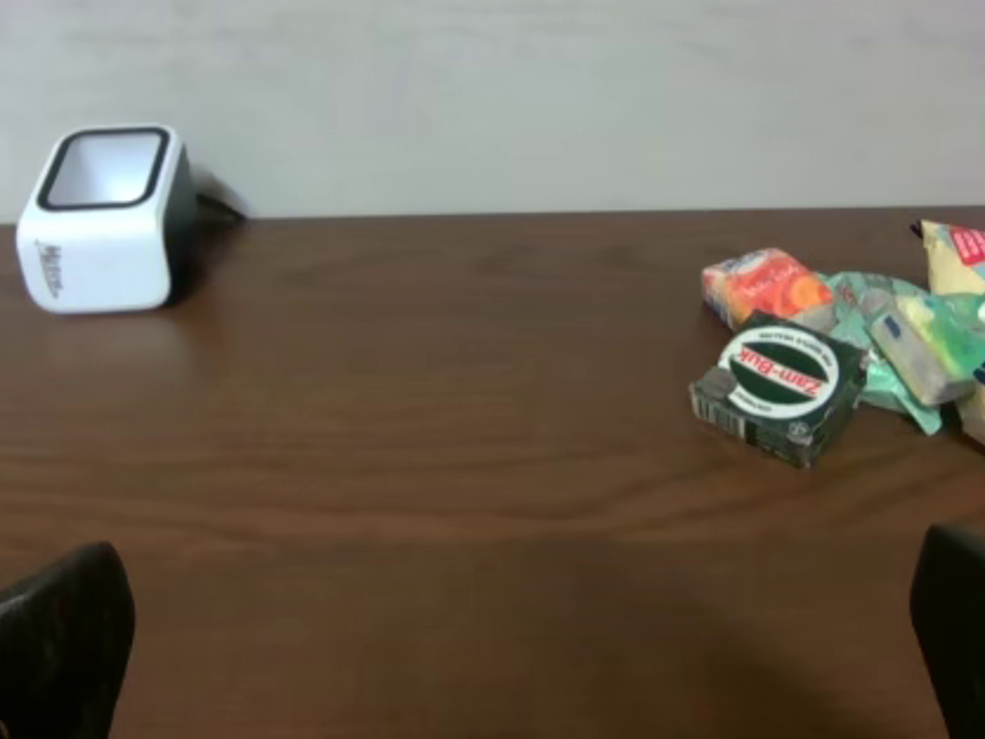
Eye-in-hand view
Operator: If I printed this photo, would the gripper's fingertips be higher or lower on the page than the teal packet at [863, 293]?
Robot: Lower.
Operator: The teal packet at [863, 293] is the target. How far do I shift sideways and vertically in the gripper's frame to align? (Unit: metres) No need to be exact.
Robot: Right 0.20 m, down 0.09 m.
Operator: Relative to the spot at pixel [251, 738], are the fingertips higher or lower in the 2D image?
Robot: Higher.
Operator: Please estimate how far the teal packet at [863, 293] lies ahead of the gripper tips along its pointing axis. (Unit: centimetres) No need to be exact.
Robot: 33 cm.
